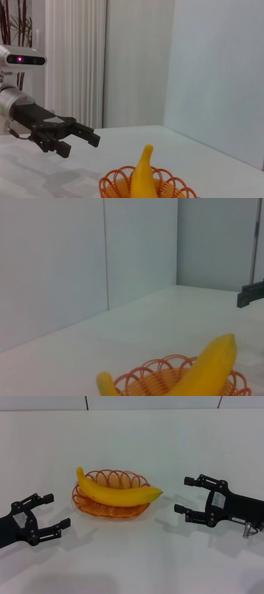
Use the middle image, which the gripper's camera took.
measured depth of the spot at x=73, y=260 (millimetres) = 623
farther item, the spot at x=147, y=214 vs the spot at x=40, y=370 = spot at x=147, y=214
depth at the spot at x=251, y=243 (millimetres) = 891
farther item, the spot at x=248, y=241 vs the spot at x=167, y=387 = spot at x=248, y=241
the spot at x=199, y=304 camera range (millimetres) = 789
